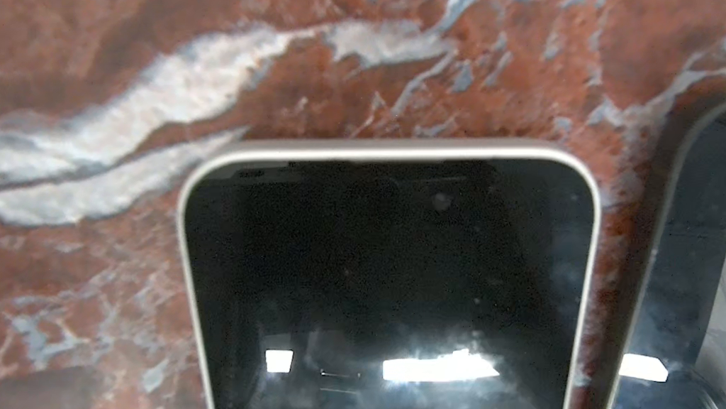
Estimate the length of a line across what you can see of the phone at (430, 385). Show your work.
Actual size: about 7.1 cm
Edges: (205, 385), (569, 385)
Apparent size = 569 - 205 = 364 px
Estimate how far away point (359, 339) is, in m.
0.089
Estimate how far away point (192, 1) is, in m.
0.075
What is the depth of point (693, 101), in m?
0.090
